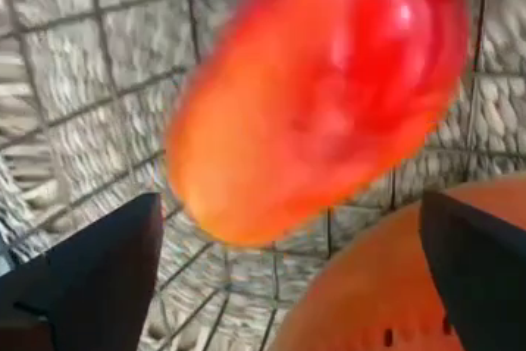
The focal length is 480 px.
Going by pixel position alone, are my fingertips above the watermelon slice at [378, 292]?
yes
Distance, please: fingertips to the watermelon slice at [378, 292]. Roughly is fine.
4 centimetres
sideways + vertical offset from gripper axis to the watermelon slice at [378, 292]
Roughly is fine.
right: 2 centimetres, down: 3 centimetres
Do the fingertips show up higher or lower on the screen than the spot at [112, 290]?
higher
